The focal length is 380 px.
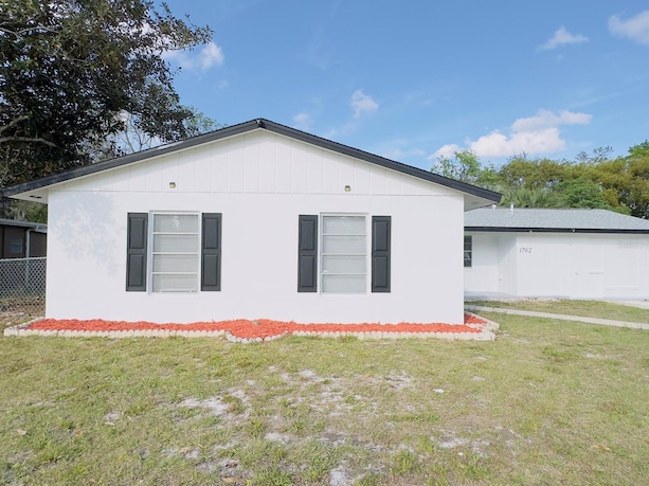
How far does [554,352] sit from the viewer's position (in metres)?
5.82

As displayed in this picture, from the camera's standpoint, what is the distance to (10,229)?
49.1ft

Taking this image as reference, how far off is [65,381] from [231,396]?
1973 millimetres

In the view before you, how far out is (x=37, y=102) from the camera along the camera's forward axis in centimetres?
915

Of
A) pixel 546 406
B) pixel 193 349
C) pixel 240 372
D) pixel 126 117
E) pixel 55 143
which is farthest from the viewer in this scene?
pixel 126 117

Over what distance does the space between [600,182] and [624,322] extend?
24.8 meters

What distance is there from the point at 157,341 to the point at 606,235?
14.5 meters

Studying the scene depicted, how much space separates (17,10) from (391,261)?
9.03 meters

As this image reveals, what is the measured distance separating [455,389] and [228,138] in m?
5.59

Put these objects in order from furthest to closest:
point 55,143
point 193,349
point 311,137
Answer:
point 55,143 → point 311,137 → point 193,349

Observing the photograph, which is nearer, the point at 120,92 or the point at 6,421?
the point at 6,421

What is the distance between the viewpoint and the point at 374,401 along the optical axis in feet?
12.4

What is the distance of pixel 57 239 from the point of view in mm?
6759

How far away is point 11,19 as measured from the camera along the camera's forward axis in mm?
7901

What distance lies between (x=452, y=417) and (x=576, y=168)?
32599mm

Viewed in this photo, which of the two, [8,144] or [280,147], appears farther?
[8,144]

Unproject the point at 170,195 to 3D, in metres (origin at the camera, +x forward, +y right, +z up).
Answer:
(6.97, -2.86, 0.89)

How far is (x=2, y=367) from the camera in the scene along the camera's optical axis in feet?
14.9

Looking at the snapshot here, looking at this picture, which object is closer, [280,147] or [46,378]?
[46,378]

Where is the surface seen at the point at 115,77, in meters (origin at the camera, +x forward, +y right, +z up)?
(10.23, -5.70, 4.51)

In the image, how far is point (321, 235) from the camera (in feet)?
23.7

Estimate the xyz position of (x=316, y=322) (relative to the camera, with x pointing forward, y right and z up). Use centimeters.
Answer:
(711, -17, -150)

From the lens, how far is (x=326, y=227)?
7.29 m
